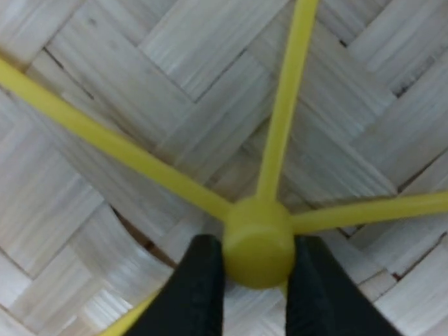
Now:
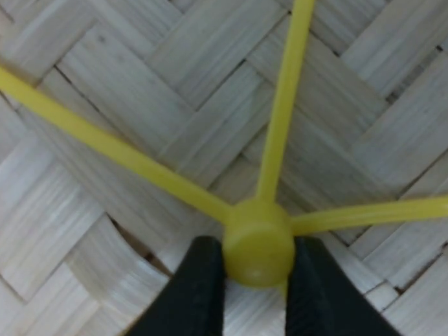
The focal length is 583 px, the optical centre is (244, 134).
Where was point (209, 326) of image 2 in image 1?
on the gripper
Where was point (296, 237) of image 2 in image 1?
on the gripper
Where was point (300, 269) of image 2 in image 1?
on the gripper
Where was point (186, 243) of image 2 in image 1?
moved
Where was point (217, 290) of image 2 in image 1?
on the gripper
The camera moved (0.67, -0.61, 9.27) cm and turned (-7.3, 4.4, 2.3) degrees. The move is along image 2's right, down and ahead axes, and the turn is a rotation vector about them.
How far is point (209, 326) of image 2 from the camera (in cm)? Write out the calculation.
In image 1: it moves with the camera, so can't triangulate
Depth by eye ≈ 8.7 cm
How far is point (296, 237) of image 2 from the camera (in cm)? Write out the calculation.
In image 1: it moves with the camera, so can't triangulate
Depth by eye ≈ 11.1 cm
